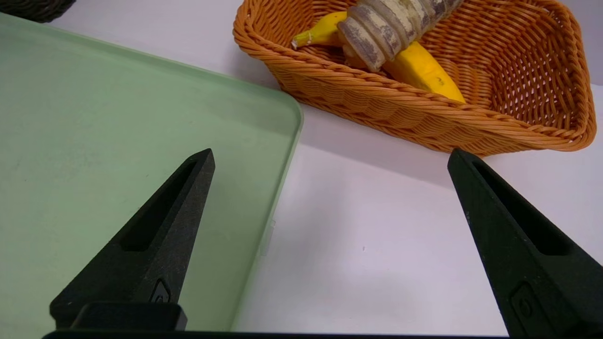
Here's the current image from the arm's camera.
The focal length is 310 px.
Prompt: Determine the additional camera distance of the surface at (387,221) over the surface at (531,280). Measure in centimetres.
Response: Close to 19.7 centimeters.

Prompt: depth of the surface at (276,213)
Measure in centimetres.
Response: Approximately 26.3 centimeters.

Prompt: Please tell me whether the surface at (374,125) or the surface at (265,213) is farther from the camera.
Response: Probably the surface at (374,125).

Prompt: Please tell me the depth of the surface at (418,258) as seen from the camera. Measure in centimetres.
Response: About 25.7 centimeters.

Prompt: The surface at (263,149) is how far from the camera? Measure in centimetres.
Response: About 28.7 centimeters from the camera.

